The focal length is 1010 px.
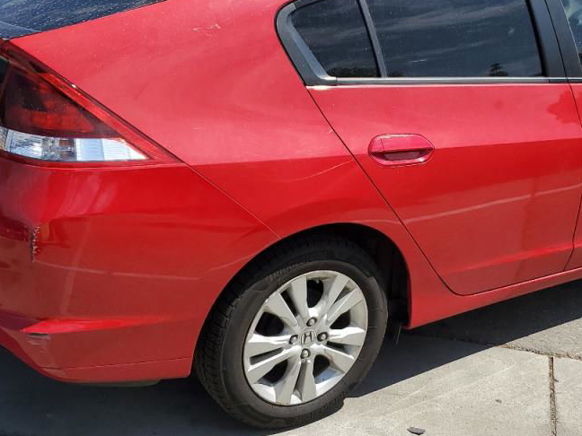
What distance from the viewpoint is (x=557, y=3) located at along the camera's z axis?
3.86 metres

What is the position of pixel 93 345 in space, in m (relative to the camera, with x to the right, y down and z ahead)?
(-0.58, 0.37, 3.06)

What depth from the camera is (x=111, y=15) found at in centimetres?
312

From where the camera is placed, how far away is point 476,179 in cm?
354

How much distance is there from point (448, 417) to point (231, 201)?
4.08 feet

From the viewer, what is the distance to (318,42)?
10.8 feet

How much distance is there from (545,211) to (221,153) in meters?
1.43

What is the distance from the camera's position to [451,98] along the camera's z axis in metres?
3.50

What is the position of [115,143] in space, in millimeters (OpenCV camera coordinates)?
(-493, -211, 2903)

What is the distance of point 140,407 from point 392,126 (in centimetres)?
134

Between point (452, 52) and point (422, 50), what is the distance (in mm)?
135

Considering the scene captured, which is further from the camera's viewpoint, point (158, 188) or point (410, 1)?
point (410, 1)

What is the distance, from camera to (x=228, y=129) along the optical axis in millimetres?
3048

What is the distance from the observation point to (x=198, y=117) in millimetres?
3018

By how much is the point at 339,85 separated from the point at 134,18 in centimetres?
68

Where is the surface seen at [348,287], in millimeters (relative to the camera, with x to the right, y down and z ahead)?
(198, 236, 3460)

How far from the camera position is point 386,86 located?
11.0ft

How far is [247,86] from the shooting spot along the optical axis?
3.11 metres

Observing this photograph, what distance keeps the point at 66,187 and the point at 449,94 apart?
1.37 m
